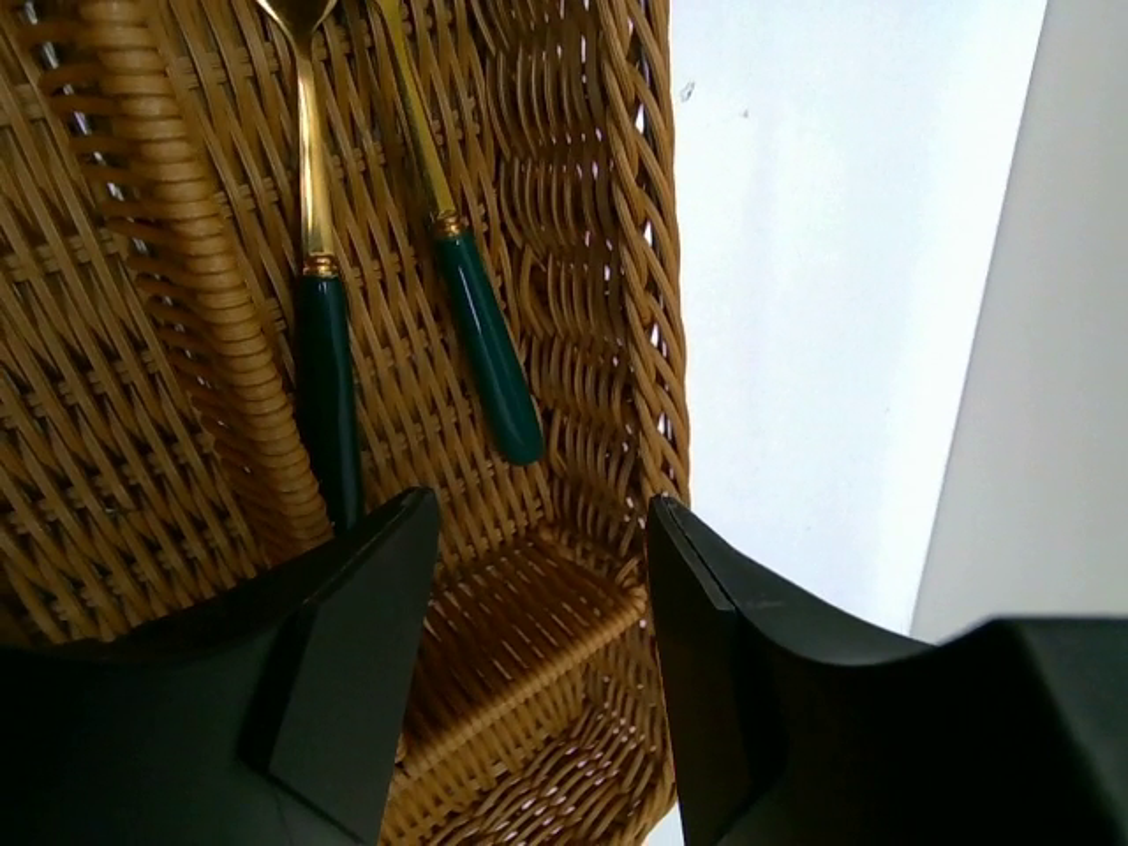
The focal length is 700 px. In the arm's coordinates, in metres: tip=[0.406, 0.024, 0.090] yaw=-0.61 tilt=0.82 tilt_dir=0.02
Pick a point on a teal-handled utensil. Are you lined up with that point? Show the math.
Teal-handled utensil: pixel (499, 378)
Spot straight below the gripper: (385, 409)
Offset right in the picture ≈ 0.031 m
Offset up in the picture ≈ 0.006 m
Picture right, in the arm's axes = (cos(yaw), sin(yaw)) = (cos(-0.61), sin(-0.61)) = (0.820, -0.573)
Picture up, in the arm's axes = (-sin(yaw), cos(yaw)) = (0.573, 0.820)
Move = offset right × picture right + offset up × picture up = 0.031 × (0.820, -0.573) + 0.006 × (0.573, 0.820) = (0.029, -0.013) m
New position = tip + move = (0.406, 0.024) + (0.029, -0.013) = (0.435, 0.011) m
Length of the move = √(0.029² + (-0.013)²) = 0.032 m
Lined up (within 0.02 m)? 0.032 ≥ 0.02, so no
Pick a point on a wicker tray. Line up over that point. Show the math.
Wicker tray: pixel (159, 483)
Spot straight below the gripper: (385, 409)
Offset right in the picture ≈ -0.059 m
Offset up in the picture ≈ -0.005 m
Picture right, in the arm's axes = (cos(yaw), sin(yaw)) = (cos(-0.61), sin(-0.61)) = (0.820, -0.573)
Picture up, in the arm's axes = (-sin(yaw), cos(yaw)) = (0.573, 0.820)
Move = offset right × picture right + offset up × picture up = -0.059 × (0.820, -0.573) + (-0.005) × (0.573, 0.820) = (-0.051, 0.030) m
New position = tip + move = (0.406, 0.024) + (-0.051, 0.030) = (0.355, 0.054) m
Length of the move = √((-0.051)² + 0.030²) = 0.059 m
Lined up before moving (within 0.02 m)? 0.059 ≥ 0.02, so no
